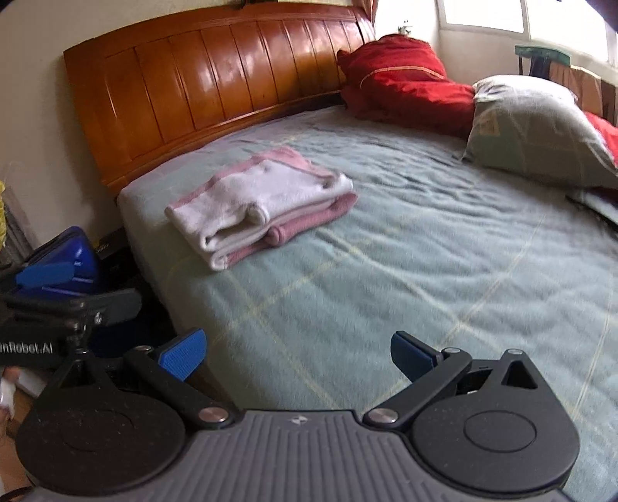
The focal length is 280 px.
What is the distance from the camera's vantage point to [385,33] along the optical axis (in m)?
1.33

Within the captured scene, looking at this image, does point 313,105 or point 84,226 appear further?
point 313,105

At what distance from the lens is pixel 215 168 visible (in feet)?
2.23

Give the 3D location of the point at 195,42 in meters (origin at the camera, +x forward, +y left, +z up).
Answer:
(0.749, 0.373, 0.798)

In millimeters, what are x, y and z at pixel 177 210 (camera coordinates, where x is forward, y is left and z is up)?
(441, 203, 90)

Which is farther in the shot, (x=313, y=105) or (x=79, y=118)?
(x=313, y=105)

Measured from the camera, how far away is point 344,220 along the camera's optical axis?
0.41 meters

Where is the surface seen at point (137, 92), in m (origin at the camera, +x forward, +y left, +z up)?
(0.709, 0.532, 0.568)

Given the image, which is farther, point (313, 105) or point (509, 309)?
point (313, 105)

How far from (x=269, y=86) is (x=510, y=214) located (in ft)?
3.31

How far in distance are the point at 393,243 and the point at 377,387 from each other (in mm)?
200

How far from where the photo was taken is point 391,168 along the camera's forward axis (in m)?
0.55

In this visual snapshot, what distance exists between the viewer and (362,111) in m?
0.92

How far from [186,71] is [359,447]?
3.615 feet

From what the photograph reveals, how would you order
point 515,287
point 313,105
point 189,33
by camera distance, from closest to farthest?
point 515,287
point 189,33
point 313,105

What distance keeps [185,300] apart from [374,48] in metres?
1.14

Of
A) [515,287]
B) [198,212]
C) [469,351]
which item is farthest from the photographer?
[198,212]

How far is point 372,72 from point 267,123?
0.46 meters

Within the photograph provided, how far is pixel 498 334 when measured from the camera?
0.752 feet

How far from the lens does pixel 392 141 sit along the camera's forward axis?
69.6 centimetres

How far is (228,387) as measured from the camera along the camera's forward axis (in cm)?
27.0

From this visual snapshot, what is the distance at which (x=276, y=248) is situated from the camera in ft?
1.26

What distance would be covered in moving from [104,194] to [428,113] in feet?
3.79
